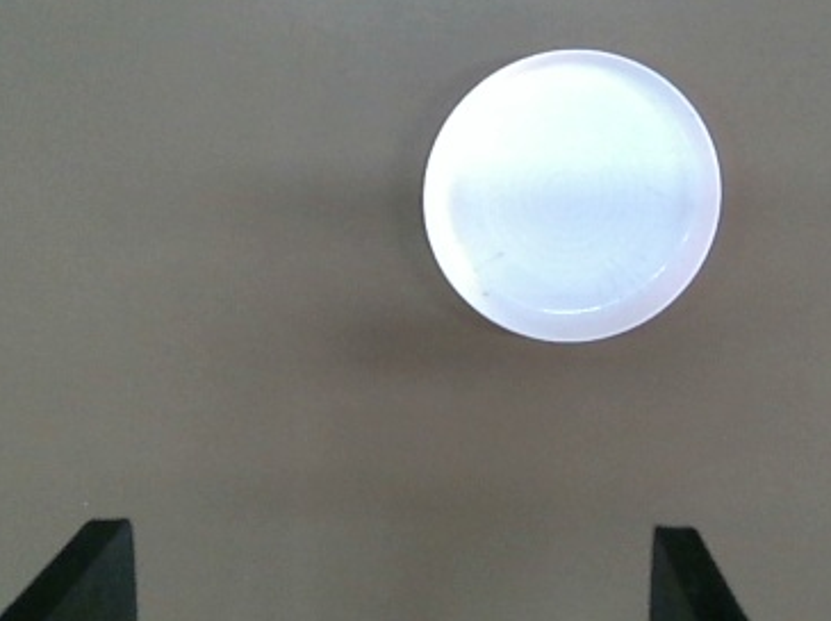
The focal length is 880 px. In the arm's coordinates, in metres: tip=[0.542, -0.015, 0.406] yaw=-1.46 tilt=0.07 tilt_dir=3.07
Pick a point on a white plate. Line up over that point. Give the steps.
White plate: pixel (572, 199)
Where the gripper would land: (442, 207)
Gap right in the image ≈ 0.082 m
Gap up in the image ≈ 0.003 m
Image right, in the arm's axes = (cos(yaw), sin(yaw)) = (cos(-1.46), sin(-1.46)) = (0.111, -0.994)
Image up, in the arm's axes = (-sin(yaw), cos(yaw)) = (0.994, 0.111)
Move = gap right * image right + gap up * image up = 0.082 * (0.111, -0.994) + 0.003 * (0.994, 0.111) = (0.012, -0.081) m
Target = tip + move = (0.542, -0.015) + (0.012, -0.081) = (0.554, -0.096) m
Length of the move = sqrt(0.012^2 + (-0.081)^2) = 0.082 m
Already lined up (within 0.02 m)? 0.082 >= 0.02, so no
